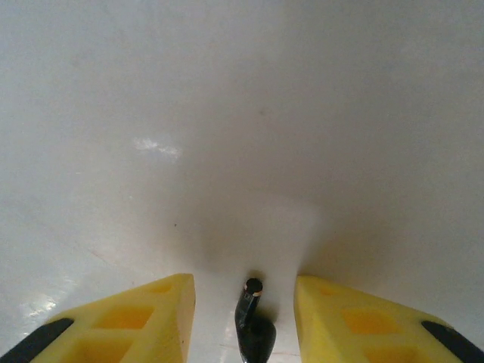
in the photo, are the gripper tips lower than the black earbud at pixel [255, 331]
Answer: No.
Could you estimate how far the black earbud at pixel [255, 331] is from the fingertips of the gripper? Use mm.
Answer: About 17 mm.
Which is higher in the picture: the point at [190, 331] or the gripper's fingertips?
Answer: The gripper's fingertips.
